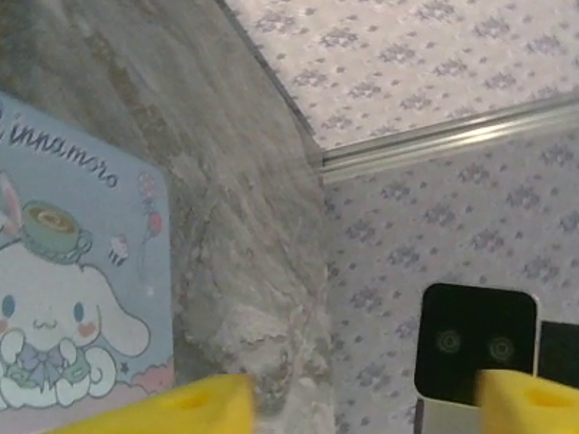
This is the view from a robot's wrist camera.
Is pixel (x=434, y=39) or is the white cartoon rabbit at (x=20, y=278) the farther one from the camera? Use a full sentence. Ranking pixel (x=434, y=39) and the white cartoon rabbit at (x=20, y=278) by depth, the farther comes out as pixel (x=434, y=39).
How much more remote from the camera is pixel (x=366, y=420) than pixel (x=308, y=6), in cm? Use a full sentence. Seen from the camera, pixel (x=366, y=420) lies further off than pixel (x=308, y=6) by about 10.4 centimetres.
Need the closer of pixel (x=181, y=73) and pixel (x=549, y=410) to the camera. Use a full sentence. Between pixel (x=181, y=73) and pixel (x=549, y=410), the one more in the foreground is pixel (x=549, y=410).
